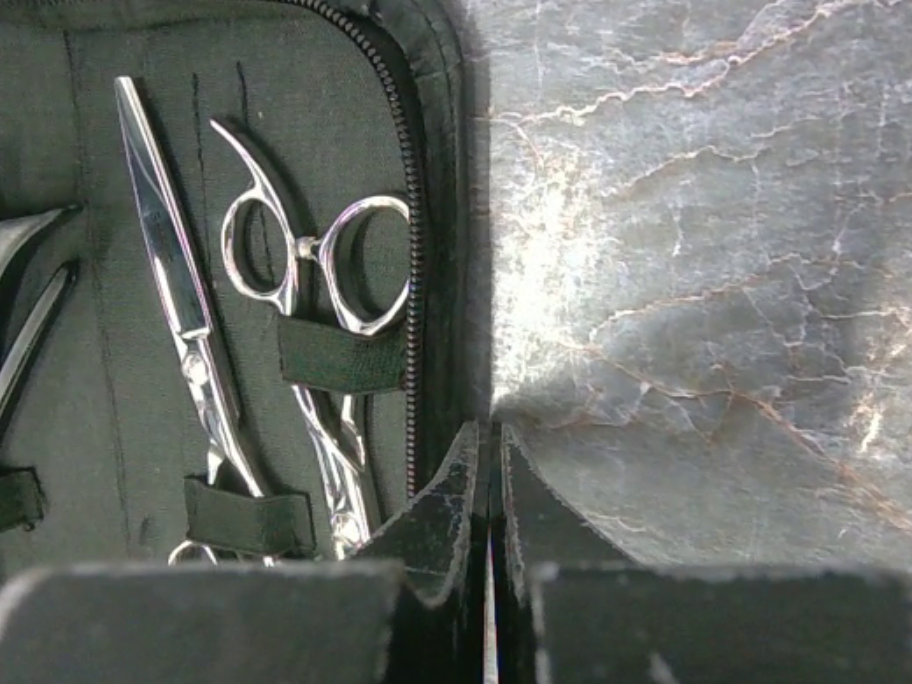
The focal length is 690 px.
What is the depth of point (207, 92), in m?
0.16
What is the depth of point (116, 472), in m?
0.20
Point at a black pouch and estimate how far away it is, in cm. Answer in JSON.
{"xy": [335, 58], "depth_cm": 14.8}
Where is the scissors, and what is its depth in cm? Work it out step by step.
Pixel: (176, 265)
Edge pixels: (115, 86), (233, 468)
Size in pixels = √((233 - 115)² + (468 - 86)²) = 400 px
True size ≈ 10.0 cm
Depth = focal length · true size / size in pixels = 690 · 10.0 / 400 = 17.2 cm
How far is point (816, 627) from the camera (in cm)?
3.3
